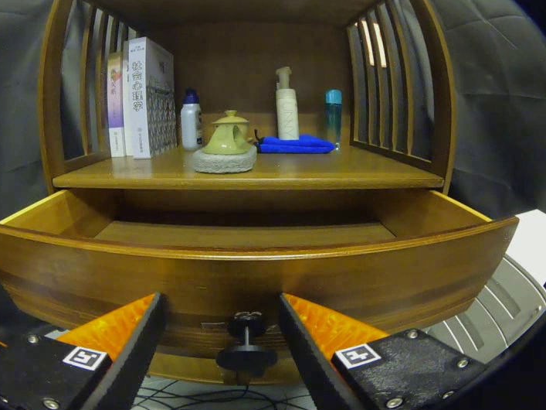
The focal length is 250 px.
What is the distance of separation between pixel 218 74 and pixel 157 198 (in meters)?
0.357

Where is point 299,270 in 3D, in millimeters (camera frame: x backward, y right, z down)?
(-137, 16, 41)

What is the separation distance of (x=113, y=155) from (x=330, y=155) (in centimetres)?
38.9

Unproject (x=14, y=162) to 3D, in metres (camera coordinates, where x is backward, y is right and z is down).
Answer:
(-0.475, -0.809, -0.145)

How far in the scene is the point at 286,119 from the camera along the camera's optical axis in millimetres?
487

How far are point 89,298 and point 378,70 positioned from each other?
57.6 cm

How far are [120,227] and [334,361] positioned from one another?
1.301ft

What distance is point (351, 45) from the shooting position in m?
0.473

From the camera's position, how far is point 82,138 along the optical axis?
310 millimetres

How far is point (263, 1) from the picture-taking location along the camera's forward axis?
35.3 centimetres

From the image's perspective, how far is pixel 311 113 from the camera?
0.567 metres

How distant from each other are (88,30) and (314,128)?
0.538 metres

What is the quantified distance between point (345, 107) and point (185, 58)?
1.349ft

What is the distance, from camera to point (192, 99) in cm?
41.6

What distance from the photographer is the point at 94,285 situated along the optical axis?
12.7 centimetres

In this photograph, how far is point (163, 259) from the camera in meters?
0.126

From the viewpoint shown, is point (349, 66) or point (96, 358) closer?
point (96, 358)

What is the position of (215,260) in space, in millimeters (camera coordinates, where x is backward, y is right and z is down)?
(-129, -30, 34)

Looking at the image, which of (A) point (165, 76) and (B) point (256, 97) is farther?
(B) point (256, 97)

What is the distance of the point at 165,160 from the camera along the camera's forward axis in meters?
0.357

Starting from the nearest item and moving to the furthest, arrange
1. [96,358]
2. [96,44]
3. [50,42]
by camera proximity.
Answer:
[96,358] < [50,42] < [96,44]

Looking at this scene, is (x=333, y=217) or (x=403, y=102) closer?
(x=403, y=102)

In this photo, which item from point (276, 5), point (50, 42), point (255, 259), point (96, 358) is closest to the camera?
point (96, 358)
